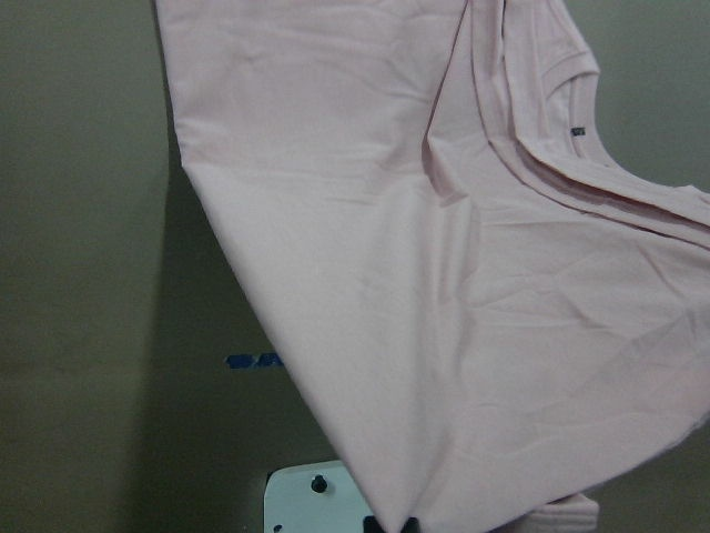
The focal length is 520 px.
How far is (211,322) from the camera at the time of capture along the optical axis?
0.37m

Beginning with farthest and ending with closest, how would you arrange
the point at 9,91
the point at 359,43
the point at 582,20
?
the point at 582,20, the point at 359,43, the point at 9,91

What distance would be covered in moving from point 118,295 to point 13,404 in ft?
0.31

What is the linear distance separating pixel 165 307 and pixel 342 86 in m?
0.21

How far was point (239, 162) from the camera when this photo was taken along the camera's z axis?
0.37 metres

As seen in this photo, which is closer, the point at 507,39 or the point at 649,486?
the point at 507,39

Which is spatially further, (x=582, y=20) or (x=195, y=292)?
(x=582, y=20)

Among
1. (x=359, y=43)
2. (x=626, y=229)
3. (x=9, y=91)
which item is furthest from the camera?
(x=626, y=229)

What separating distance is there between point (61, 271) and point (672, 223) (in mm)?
479

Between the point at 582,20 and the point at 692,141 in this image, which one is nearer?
the point at 582,20

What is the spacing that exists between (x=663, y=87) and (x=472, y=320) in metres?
0.32

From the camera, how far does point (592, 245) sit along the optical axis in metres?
0.41

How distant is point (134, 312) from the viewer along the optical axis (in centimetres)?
35.4

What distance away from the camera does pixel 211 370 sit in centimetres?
36.8

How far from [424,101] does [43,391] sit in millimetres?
346

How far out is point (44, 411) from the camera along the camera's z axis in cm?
33.9

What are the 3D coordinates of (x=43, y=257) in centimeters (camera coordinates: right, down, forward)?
(-20.5, -0.8, 33.9)

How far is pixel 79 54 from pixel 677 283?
47.2 centimetres

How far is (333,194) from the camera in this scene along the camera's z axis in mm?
378

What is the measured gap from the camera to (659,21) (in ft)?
1.58

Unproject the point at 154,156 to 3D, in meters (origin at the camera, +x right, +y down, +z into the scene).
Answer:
(-0.139, -0.079, 0.358)

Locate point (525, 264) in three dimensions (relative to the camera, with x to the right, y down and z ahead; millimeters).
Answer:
(130, -4, 395)

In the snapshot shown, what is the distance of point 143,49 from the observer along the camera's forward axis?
1.167 ft
